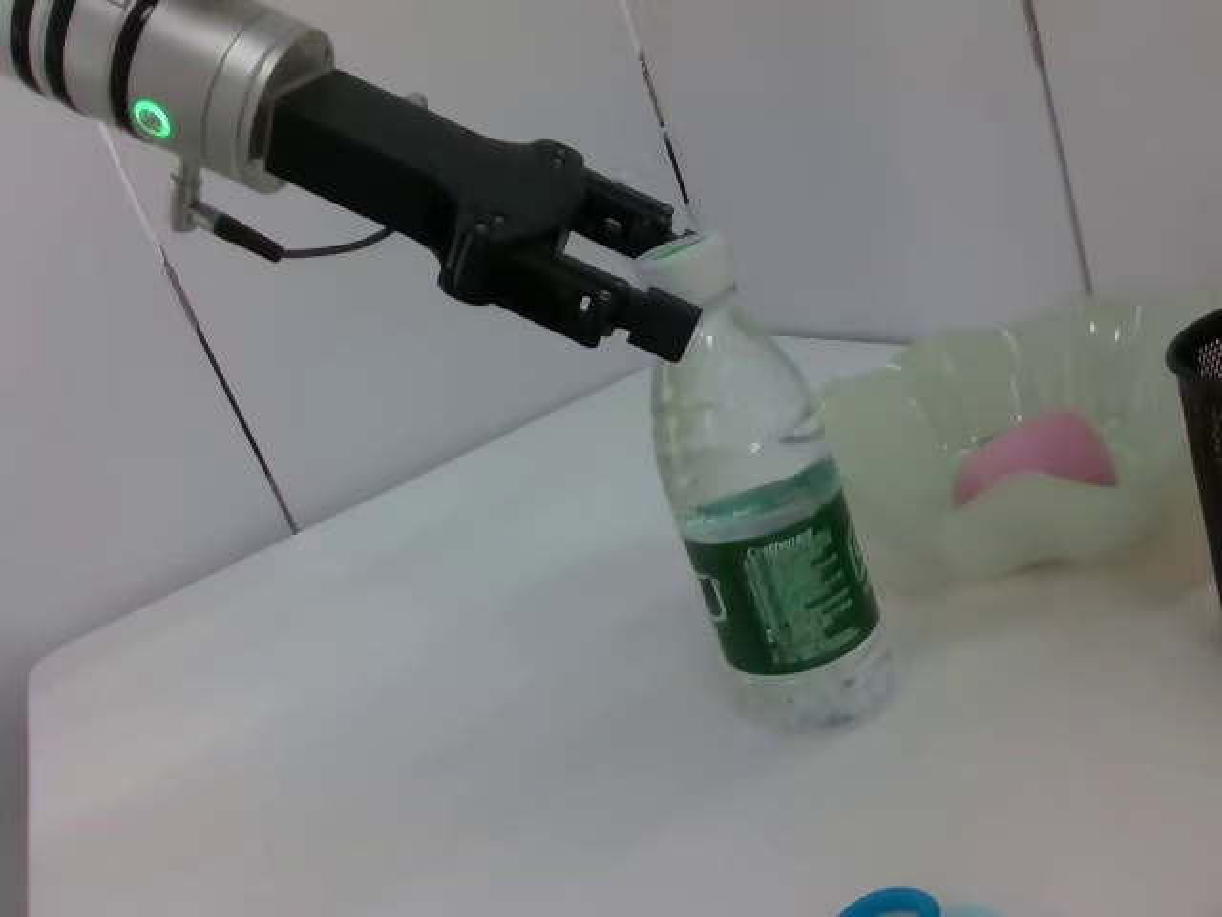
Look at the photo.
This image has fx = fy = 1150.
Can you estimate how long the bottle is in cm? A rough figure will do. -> around 18 cm
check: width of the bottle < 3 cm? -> no
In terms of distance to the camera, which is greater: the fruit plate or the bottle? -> The farther one is the fruit plate.
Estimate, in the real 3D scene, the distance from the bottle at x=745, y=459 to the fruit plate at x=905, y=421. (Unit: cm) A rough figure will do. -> Around 22 cm.
